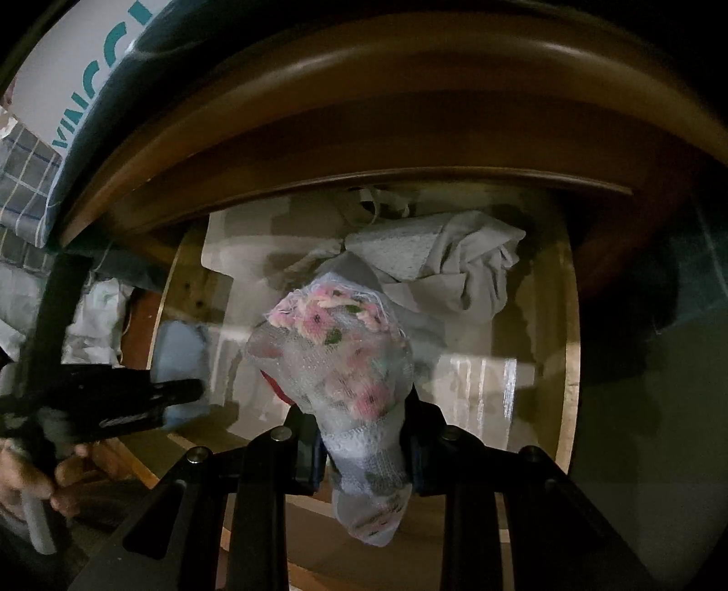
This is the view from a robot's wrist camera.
Please tell me the depth of point [228, 380] as seen from the camera. (in mm)
271 mm.
which of point [395, 473] and point [181, 327] does the camera see from farther away
Point [181, 327].
Measure how far point [181, 327] and point [331, 368] are from each other. (in mm)
210 mm.
How far is point [211, 277] beyond point [535, 381] as seen from the camera (mm)?
126 mm.
Point [331, 368] — depth (mm)?
86 mm.
depth from camera for point [477, 362]
(in mm)
204 mm.
